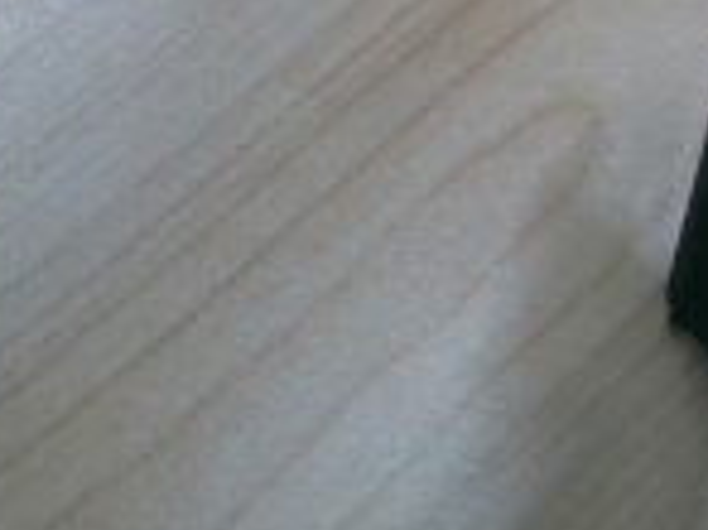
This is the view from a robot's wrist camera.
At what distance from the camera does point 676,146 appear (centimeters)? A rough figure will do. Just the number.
11

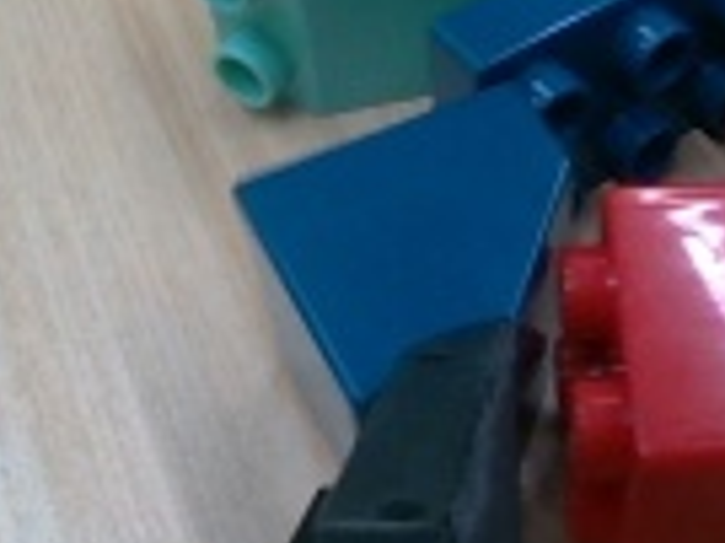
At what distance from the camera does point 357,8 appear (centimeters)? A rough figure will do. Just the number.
15

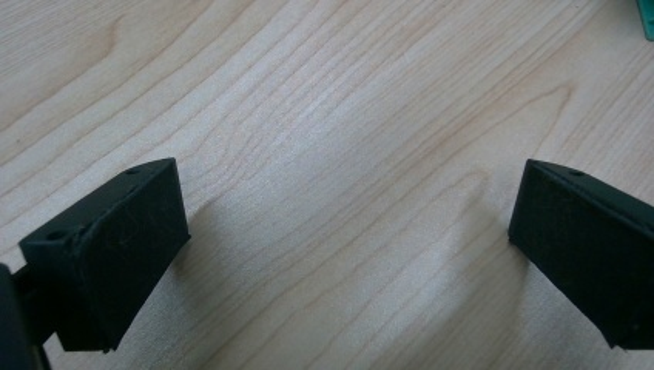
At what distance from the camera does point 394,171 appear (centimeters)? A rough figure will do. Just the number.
10

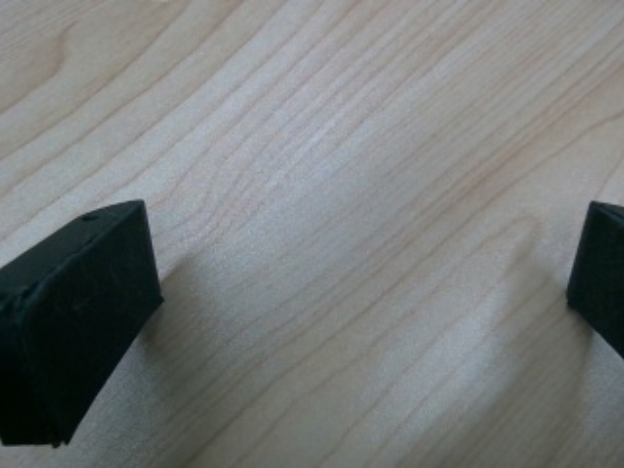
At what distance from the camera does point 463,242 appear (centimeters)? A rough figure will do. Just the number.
10

